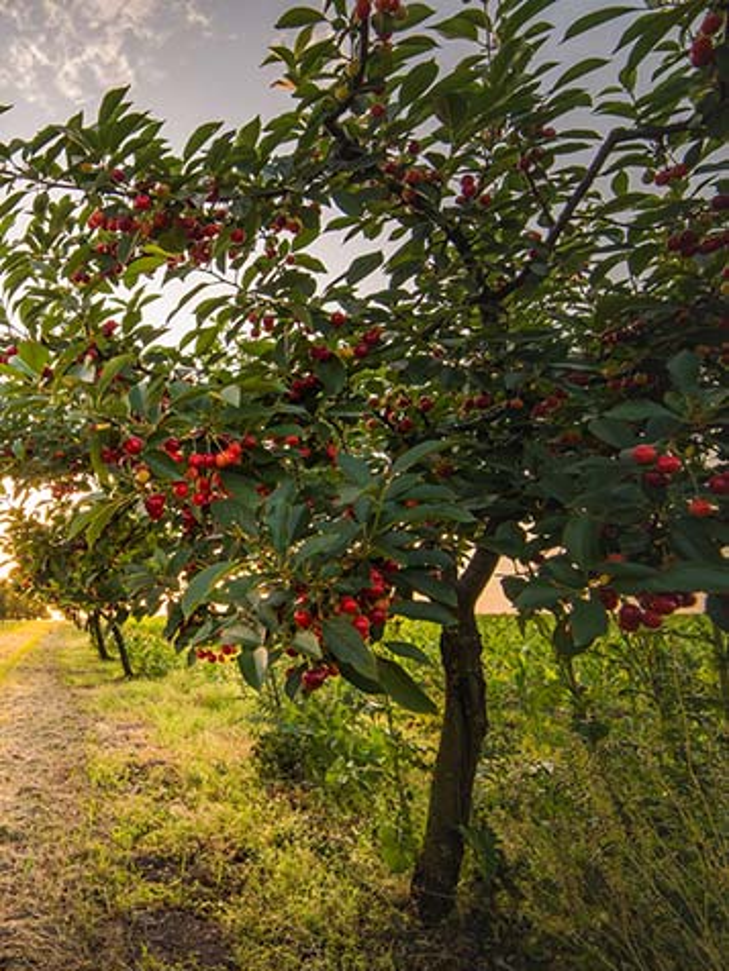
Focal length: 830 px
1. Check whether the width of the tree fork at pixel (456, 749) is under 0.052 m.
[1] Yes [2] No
2
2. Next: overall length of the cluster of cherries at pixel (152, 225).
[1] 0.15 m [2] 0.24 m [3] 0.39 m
2
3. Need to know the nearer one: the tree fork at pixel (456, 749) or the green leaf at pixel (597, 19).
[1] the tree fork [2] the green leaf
2
